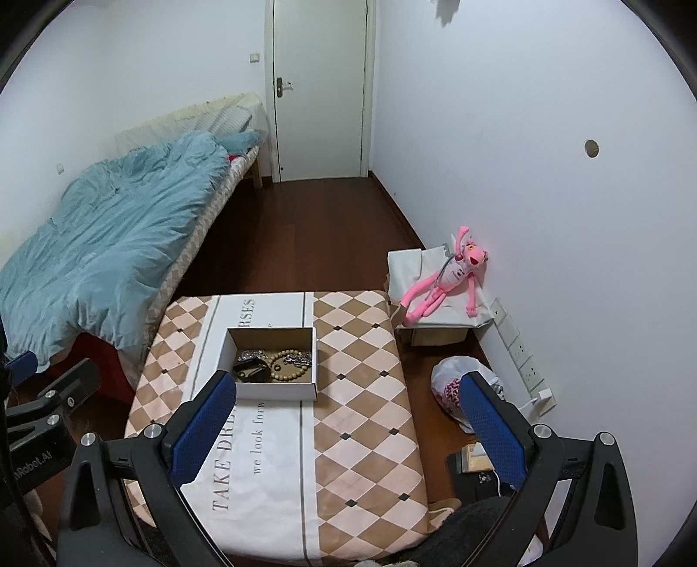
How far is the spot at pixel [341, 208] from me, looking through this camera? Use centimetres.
Roughly 198cm
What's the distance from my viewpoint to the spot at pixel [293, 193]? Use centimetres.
Roughly 219cm
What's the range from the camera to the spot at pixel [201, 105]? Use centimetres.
Roughly 162cm
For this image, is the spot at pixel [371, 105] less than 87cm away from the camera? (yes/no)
No
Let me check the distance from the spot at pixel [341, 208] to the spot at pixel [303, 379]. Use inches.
Roughly 67in
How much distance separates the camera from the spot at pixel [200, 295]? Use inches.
Roughly 50in
